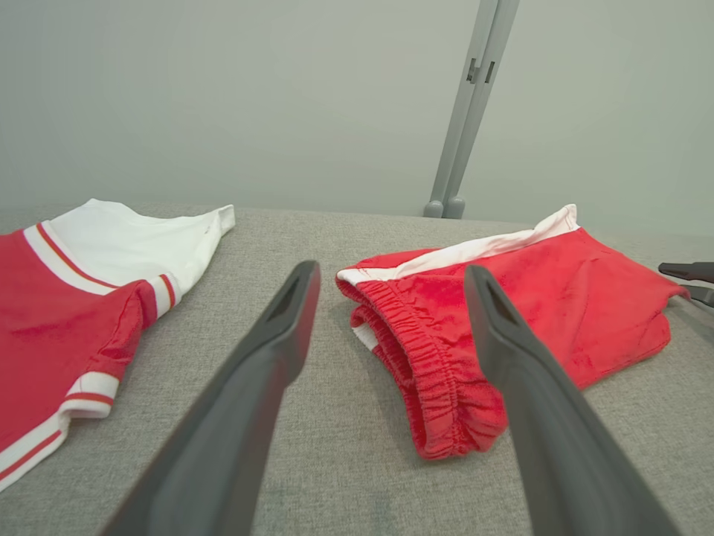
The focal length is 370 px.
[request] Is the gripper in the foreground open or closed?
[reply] The gripper is open.
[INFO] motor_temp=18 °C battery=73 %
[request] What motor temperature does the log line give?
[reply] The log line gives a motor temperature of 18 °C.
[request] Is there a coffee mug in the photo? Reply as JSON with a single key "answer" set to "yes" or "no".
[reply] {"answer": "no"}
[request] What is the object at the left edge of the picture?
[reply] It is a red and white piece of clothing with striped trim.
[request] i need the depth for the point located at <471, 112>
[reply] It's about 0.602 m away.
